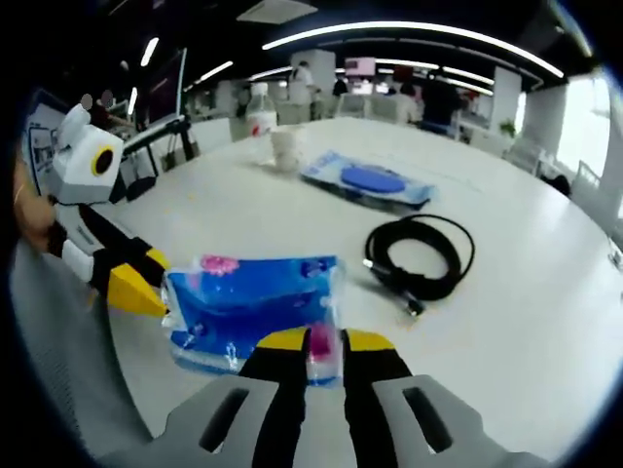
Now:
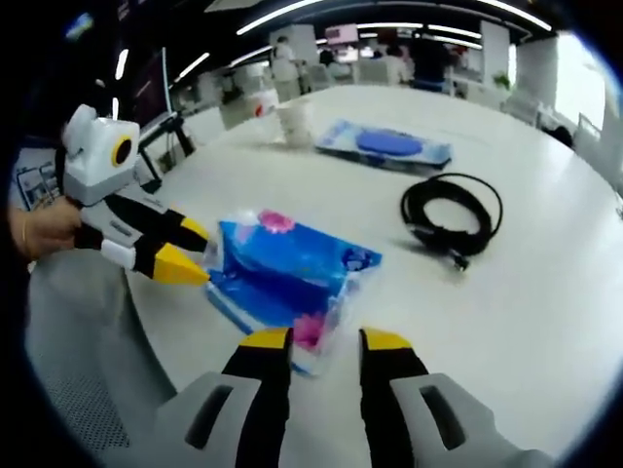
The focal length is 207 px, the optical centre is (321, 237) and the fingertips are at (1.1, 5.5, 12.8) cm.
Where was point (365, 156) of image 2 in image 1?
[344, 190]
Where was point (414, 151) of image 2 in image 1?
[395, 189]
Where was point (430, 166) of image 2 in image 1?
[407, 205]
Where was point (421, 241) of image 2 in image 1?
[379, 280]
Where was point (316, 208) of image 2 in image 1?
[285, 235]
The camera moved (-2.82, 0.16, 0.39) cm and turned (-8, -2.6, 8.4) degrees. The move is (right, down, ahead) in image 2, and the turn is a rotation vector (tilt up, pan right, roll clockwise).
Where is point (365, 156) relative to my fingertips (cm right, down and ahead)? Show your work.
In image 1: (344, 190)
Lens distortion: too large to triangulate
Depth by eye ≈ 26.8 cm
Right of the camera ≈ 6.2 cm
Down from the camera ≈ -11.3 cm
Offset = (right, down, depth) - fingertips = (6.2, -11.3, 26.8) - (1.1, 5.5, 12.8) = (5.1, -16.8, 14.0) cm
Would the fingertips close on that exact spot? no
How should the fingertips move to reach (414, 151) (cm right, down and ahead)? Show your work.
In image 1: (395, 189)
Lens distortion: too large to triangulate
Depth by eye ≈ 26.1 cm
Right of the camera ≈ 13.5 cm
Down from the camera ≈ -12.5 cm
Offset = (right, down, depth) - fingertips = (13.5, -12.5, 26.1) - (1.1, 5.5, 12.8) = (12.4, -18.0, 13.3) cm
Would the fingertips close on that exact spot? no
